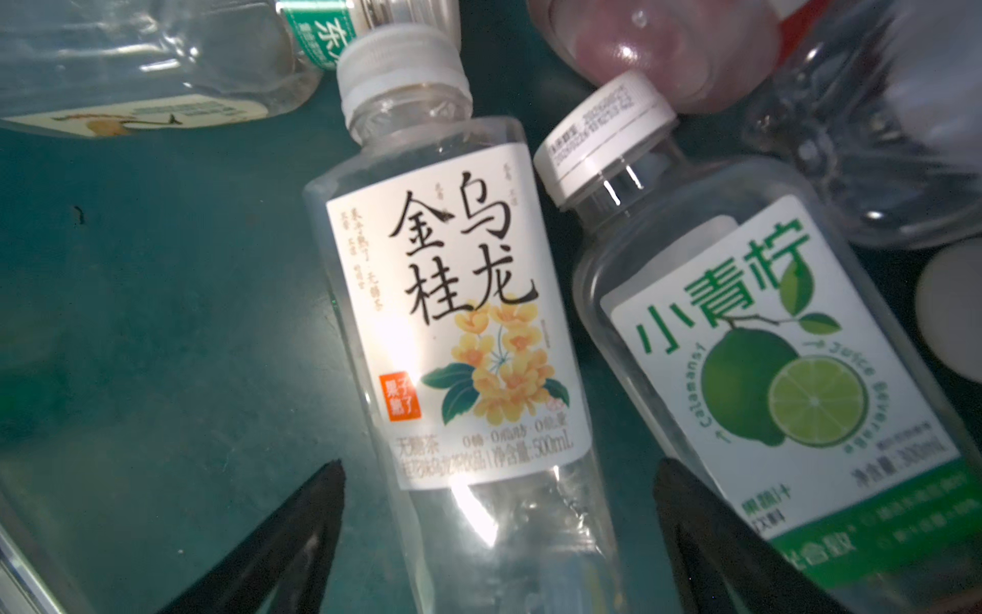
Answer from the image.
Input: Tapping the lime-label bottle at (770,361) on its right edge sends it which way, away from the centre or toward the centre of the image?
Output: Toward the centre
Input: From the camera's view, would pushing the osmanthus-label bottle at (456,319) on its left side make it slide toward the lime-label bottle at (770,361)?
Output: Yes
